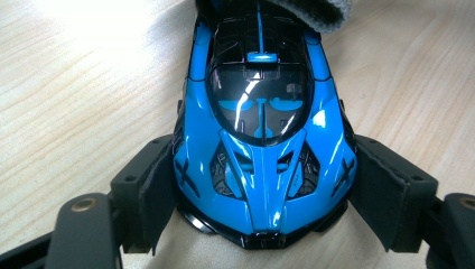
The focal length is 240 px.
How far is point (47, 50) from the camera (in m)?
0.148
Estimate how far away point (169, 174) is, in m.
0.080
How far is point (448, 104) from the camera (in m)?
0.128
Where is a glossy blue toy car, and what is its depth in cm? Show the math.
Location: (264, 148)
Edges: (177, 124), (348, 124)
Size in pixels = 348 - 177 = 171 px
Physical size ≈ 6.0 cm
Distance from the camera = focal length · physical size / size in pixels = 240 · 6.0 / 171 = 8.4 cm
